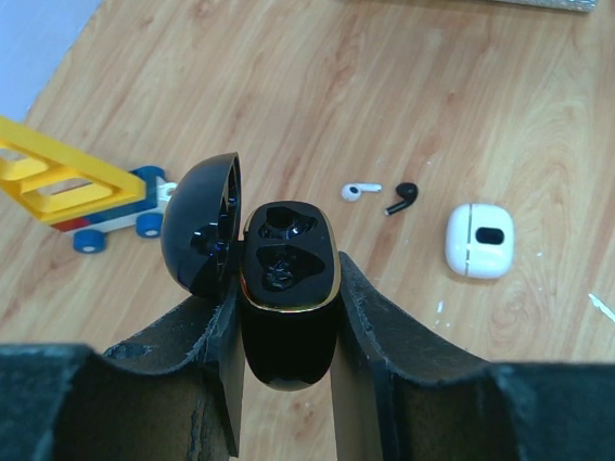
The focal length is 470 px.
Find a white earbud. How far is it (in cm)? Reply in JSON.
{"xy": [353, 189], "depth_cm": 38.5}
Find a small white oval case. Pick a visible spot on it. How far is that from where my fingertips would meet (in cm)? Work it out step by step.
Where the fingertips would meet: at (291, 260), depth ≈ 14.9 cm
Small white oval case: at (481, 225), depth ≈ 32.6 cm
Ahead = object depth - fingertip depth = 32.6 - 14.9 = 17.7 cm
Right of the fingertips ≈ 13.1 cm
Down from the fingertips ≈ -0.3 cm
Straight-line distance = √(ahead² + right² + down²) = √(17.7² + 13.1² + (-0.3)²) = 22.0 cm
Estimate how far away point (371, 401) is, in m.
0.069
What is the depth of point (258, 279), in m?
0.102
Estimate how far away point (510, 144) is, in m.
0.366
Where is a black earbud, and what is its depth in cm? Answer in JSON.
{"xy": [407, 190], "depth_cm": 36.6}
